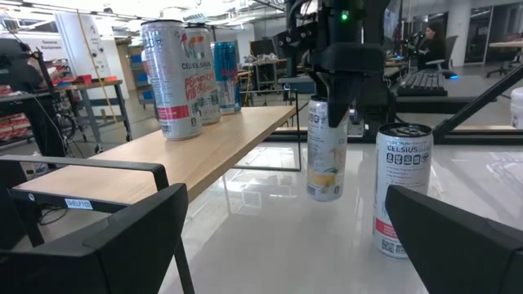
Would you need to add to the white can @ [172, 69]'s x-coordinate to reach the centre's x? Yes.
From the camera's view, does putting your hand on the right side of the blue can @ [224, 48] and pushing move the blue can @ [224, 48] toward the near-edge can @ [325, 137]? No.
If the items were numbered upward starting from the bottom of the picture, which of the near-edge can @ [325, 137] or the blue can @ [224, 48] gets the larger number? The blue can.
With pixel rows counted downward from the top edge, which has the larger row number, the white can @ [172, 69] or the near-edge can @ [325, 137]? The near-edge can.
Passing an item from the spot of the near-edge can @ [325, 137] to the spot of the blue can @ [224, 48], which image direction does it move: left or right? Left.
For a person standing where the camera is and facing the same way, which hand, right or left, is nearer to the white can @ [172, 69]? Left.
